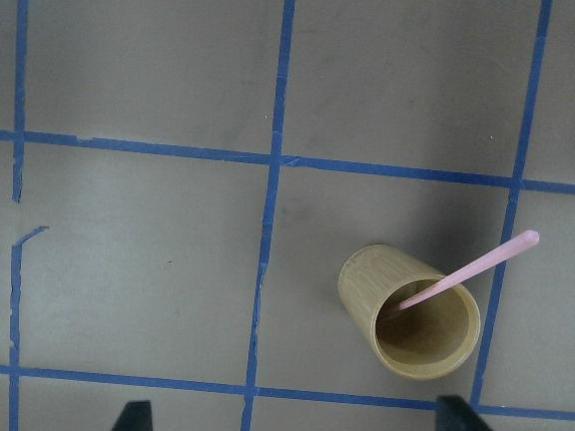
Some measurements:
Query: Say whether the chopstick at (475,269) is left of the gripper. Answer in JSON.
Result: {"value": false}
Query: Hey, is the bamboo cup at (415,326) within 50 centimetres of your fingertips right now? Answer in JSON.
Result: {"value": true}
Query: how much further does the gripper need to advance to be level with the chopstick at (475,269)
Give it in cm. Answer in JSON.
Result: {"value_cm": 14.0}
